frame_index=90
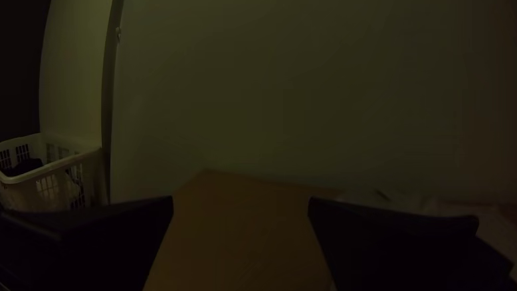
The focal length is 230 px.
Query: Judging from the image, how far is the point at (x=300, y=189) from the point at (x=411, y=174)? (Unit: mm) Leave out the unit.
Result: 339
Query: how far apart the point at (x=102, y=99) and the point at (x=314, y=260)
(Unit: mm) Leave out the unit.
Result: 778
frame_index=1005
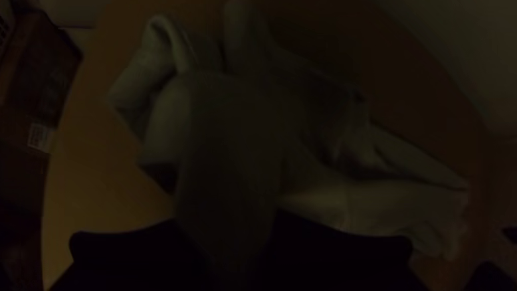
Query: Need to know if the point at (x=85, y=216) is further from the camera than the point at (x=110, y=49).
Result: No.
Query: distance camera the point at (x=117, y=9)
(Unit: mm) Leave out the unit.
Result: 170
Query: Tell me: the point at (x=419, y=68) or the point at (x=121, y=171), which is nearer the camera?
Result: point at (x=121, y=171)
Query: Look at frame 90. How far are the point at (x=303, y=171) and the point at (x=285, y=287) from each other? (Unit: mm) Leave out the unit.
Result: 386
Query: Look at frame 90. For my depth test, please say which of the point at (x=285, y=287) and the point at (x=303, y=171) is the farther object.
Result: point at (x=303, y=171)
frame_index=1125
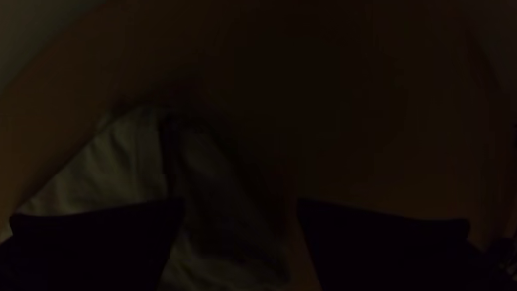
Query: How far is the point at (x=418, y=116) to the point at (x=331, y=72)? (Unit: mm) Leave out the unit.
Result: 136
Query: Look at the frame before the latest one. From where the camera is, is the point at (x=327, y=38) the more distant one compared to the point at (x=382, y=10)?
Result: No.
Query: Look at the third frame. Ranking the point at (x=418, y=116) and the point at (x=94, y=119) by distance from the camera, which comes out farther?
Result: point at (x=418, y=116)
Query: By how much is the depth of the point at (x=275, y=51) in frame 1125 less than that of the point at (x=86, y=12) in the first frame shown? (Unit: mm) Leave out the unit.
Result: 326
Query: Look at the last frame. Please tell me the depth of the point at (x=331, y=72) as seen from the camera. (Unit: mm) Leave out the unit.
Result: 244
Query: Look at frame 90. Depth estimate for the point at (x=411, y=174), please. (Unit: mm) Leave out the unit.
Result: 556
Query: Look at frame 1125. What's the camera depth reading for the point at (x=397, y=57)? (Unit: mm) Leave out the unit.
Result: 261
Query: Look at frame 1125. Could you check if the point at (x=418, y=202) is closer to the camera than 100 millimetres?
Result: No.
